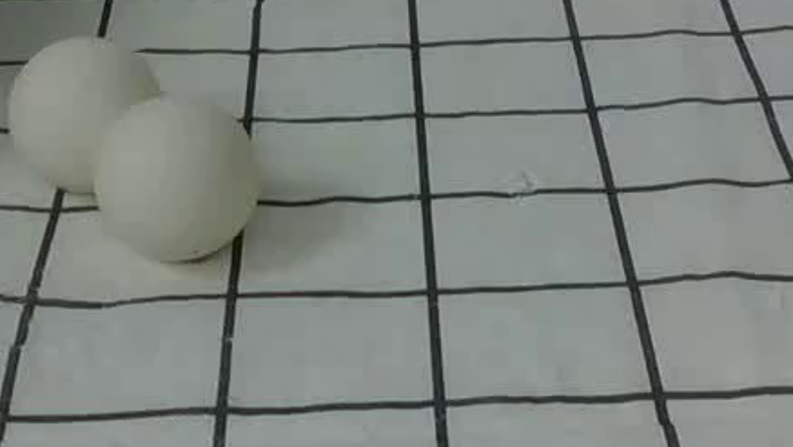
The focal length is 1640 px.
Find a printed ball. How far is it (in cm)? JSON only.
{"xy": [88, 80], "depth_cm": 42.2}
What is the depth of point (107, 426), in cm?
36.1
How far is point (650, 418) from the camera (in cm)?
35.5
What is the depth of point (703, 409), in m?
0.357
